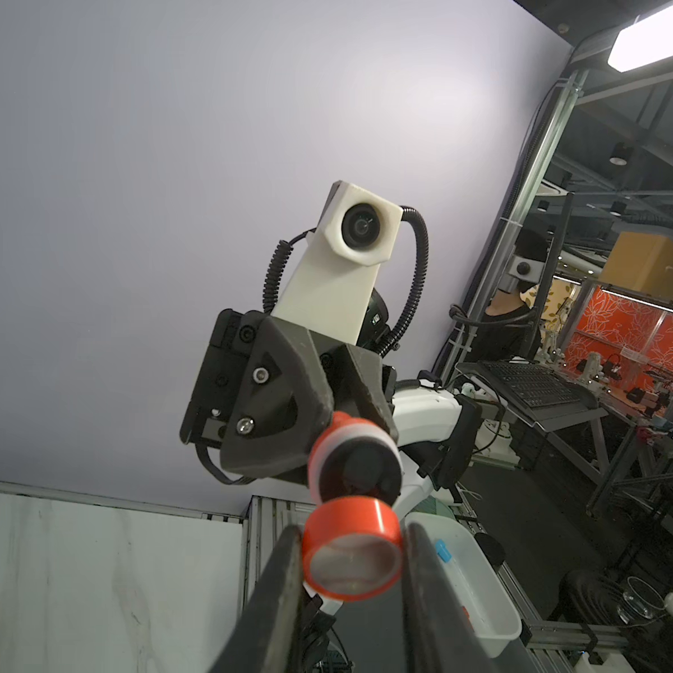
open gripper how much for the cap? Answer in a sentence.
My estimate is 23 millimetres.
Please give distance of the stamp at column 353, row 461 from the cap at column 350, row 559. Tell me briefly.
Close to 23 millimetres.
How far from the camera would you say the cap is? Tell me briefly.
86 millimetres, roughly.
